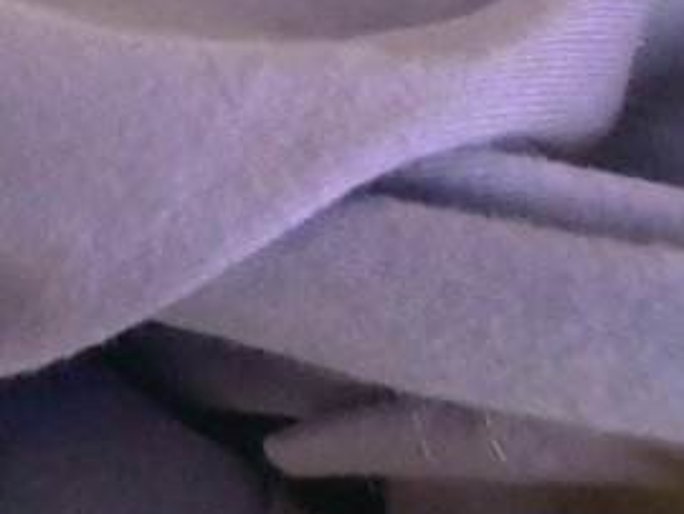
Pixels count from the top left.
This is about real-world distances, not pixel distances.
The estimated distance from point x=500, y=175 to point x=112, y=312 is 31 mm.
The z-distance from the camera to point x=439, y=6 is 194 mm.
Point x=439, y=6 and point x=629, y=36 sit about 111 mm from each other.
Comparing point x=609, y=292 with point x=125, y=469, the nearer to the camera is point x=609, y=292.
Point x=538, y=338 sits 69 mm from the camera.
The depth of point x=112, y=312 is 74 mm.
